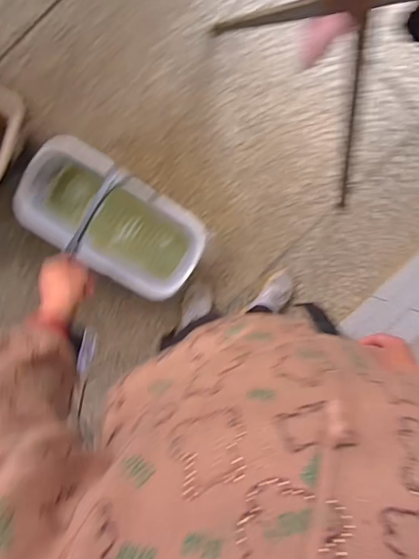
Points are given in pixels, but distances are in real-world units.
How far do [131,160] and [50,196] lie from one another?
0.911 feet

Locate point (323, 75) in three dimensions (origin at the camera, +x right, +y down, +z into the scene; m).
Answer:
(0.352, -0.631, 1.287)

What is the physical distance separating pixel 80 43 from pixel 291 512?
4.758ft

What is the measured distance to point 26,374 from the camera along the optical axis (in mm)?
445

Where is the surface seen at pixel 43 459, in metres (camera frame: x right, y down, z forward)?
(-0.108, 0.117, 0.269)

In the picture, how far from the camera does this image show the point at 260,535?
0.206m

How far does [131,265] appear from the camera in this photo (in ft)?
4.480

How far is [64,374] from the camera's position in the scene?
1.627 feet

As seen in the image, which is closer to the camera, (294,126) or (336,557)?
(336,557)

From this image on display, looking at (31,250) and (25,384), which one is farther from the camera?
(31,250)

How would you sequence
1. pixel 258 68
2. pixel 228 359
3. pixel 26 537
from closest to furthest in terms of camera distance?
pixel 26 537 → pixel 228 359 → pixel 258 68

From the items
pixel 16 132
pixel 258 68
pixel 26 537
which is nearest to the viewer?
pixel 26 537

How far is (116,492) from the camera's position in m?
0.233

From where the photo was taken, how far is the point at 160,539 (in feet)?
0.683

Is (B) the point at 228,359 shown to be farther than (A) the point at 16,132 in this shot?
No

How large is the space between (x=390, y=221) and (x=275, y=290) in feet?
1.471

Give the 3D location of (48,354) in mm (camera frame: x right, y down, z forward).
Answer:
(-185, 86, 473)

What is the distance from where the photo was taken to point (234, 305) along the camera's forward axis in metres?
1.371

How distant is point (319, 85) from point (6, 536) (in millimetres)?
1387

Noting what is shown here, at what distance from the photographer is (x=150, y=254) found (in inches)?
52.74

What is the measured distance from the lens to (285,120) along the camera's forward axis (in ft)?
4.394

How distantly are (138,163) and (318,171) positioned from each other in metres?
0.580

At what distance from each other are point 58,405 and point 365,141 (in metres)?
1.267
